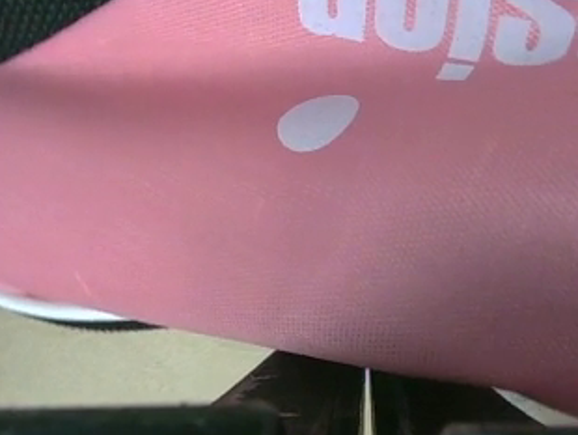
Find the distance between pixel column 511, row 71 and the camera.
8.8 centimetres

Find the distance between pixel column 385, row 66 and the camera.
9.3 centimetres

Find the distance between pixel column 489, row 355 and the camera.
8.7 centimetres

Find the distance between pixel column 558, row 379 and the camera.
8.5 centimetres

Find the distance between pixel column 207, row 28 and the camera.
10.1 centimetres

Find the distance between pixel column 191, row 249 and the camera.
10.5 centimetres

